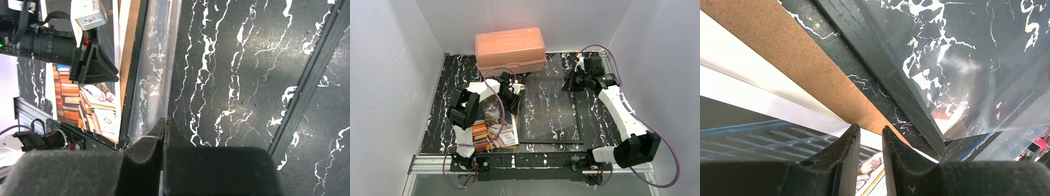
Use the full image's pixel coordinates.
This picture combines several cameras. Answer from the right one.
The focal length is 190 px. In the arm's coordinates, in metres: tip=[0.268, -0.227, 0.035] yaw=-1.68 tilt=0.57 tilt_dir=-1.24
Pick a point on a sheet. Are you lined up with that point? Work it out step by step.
Sheet: pixel (735, 71)
Going straight down, the gripper lands at: (860, 115)
Gap right in the picture ~ -0.071 m
Gap up in the picture ~ 0.060 m
Picture right, in the arm's axes = (cos(yaw), sin(yaw)) = (cos(-1.68), sin(-1.68)) = (-0.109, -0.994)
Picture up, in the arm's axes = (-sin(yaw), cos(yaw)) = (0.994, -0.109)
Move = gap right * picture right + gap up * picture up = -0.071 * (-0.109, -0.994) + 0.060 * (0.994, -0.109) = (0.067, 0.064) m
Goal = tip + move = (0.268, -0.227) + (0.067, 0.064) = (0.335, -0.163) m
Distance to move = sqrt(0.067**2 + 0.064**2) = 0.093 m
Lined up (within 0.02 m)? 0.093 >= 0.02, so no
